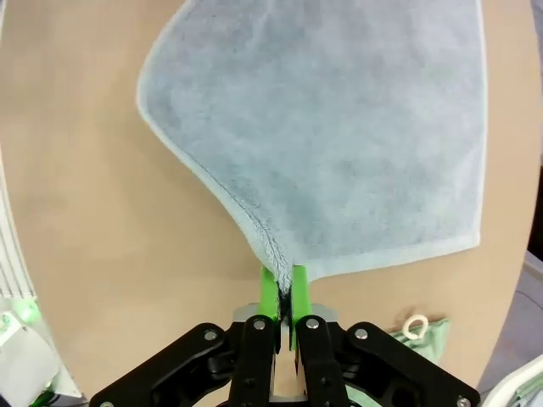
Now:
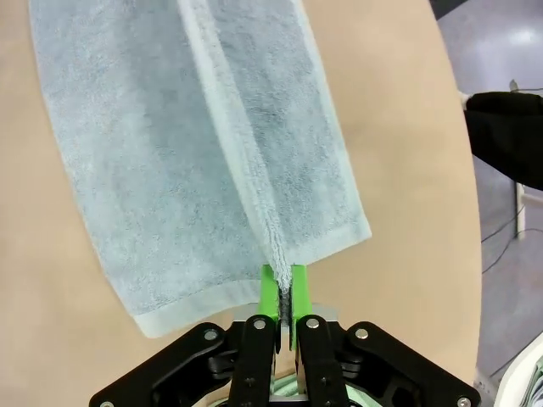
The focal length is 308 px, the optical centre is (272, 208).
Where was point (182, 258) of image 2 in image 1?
[379, 221]
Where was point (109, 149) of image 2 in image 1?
[362, 125]
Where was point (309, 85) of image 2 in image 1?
[480, 136]
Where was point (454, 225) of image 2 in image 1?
[514, 251]
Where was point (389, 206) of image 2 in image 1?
[491, 226]
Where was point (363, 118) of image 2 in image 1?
[497, 167]
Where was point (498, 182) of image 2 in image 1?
hidden
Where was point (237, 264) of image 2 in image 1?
[408, 236]
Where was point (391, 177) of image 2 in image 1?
[497, 208]
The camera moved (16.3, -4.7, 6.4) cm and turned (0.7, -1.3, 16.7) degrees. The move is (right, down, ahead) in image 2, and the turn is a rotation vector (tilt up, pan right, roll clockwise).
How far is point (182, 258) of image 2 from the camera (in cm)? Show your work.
In image 1: (379, 221)
Lens distortion: small
Corrected for the turn = (379, 221) rotated by (-0.7, 1.3, -16.7) degrees = (387, 192)
Shift in x = 387 - 182 = 205 px
Pixels from centre = 387 - 272 = 115 px
Depth = (focal length · move right - pixels from centre · move ahead) / shift = (308 · 16.3 - 115 · 6.4) / 205 = (5020.4 - 736) / 205 = 4284.4 / 205 = 20.9 cm
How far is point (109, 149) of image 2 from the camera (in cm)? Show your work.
In image 1: (362, 125)
Lens distortion: too large to triangulate
Depth by eye ≈ 17.7 cm
